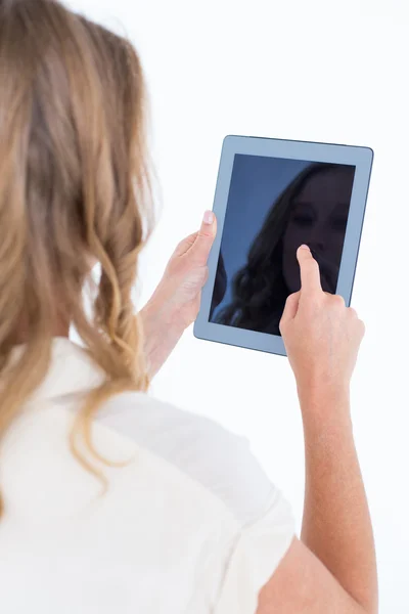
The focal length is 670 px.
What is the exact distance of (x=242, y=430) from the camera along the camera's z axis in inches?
62.1

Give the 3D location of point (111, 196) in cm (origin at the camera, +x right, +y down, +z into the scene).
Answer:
(-7, -9, 54)

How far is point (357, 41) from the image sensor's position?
1.42m

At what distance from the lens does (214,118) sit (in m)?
1.59

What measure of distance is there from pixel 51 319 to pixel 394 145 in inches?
41.8

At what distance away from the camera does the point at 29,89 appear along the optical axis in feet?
1.63

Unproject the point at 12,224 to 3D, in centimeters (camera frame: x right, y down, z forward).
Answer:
(-14, -6, 50)

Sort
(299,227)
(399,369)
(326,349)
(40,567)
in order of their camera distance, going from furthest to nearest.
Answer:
(399,369)
(299,227)
(326,349)
(40,567)

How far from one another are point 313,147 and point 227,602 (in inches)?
24.9

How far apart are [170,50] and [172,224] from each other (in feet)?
1.38

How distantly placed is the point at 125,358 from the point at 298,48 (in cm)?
111

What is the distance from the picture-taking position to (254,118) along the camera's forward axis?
154cm

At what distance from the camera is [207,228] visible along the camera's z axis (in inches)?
38.3

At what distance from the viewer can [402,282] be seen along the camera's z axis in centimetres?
140

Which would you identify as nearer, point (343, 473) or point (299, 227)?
point (343, 473)

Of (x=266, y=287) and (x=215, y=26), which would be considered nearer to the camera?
(x=266, y=287)

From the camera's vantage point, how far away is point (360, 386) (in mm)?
1449

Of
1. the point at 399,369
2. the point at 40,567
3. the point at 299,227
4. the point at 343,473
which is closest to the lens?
the point at 40,567

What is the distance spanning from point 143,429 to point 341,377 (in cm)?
33

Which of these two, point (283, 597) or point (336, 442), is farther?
point (336, 442)

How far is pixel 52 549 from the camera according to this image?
0.48 metres

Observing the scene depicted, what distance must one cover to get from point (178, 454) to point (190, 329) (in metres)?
1.17

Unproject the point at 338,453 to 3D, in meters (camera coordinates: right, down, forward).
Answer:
(0.14, 0.15, 0.68)
